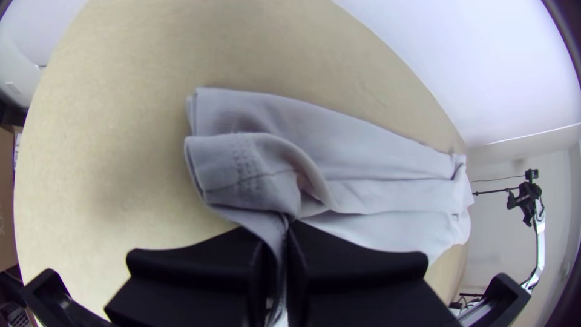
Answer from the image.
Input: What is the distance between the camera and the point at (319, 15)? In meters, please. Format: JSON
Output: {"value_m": 0.186}
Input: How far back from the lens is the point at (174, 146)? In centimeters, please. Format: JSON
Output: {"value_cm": 10.3}
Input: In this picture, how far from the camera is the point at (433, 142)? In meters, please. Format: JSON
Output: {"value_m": 0.321}
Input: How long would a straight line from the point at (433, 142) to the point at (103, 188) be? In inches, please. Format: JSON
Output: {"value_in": 18.2}
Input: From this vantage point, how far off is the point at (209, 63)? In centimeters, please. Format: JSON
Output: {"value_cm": 11.8}
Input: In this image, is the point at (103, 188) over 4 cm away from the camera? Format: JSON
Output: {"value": true}
